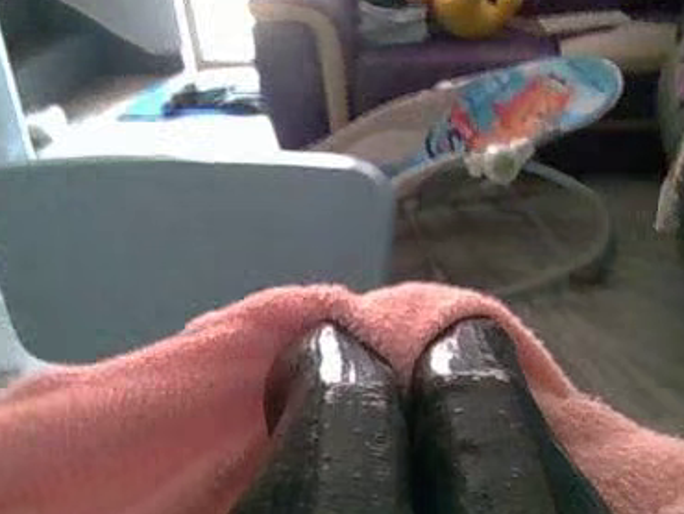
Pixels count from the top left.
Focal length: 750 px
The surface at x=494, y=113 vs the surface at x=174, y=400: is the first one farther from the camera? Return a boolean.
True
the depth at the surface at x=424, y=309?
9.4 centimeters.
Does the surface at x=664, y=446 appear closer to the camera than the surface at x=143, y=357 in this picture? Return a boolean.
True
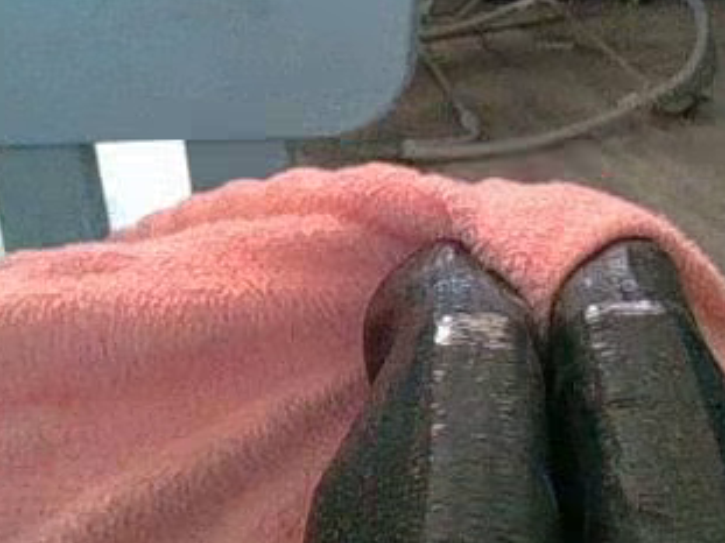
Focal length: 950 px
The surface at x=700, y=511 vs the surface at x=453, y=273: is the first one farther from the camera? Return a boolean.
False
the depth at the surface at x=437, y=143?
125.8 centimeters.
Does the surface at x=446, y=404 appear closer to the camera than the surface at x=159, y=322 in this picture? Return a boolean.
True
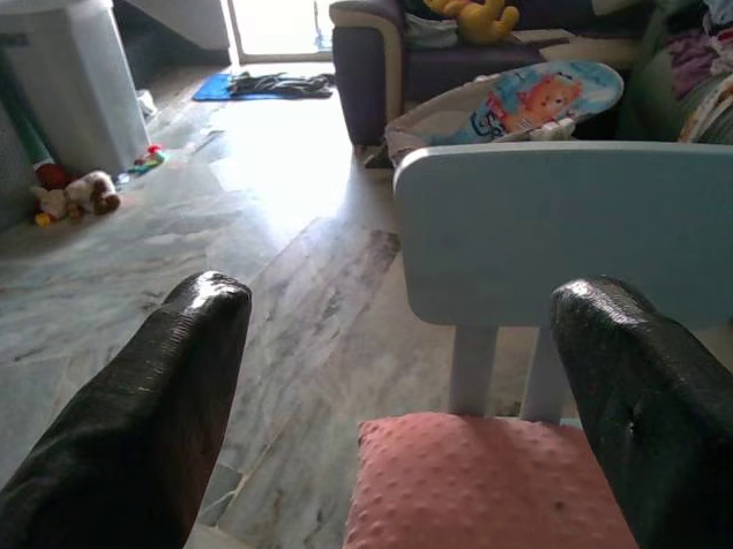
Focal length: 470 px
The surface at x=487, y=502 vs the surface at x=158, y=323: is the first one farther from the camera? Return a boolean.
True
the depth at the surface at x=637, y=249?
44.2 centimeters.
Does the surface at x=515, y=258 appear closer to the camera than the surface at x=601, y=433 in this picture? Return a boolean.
False
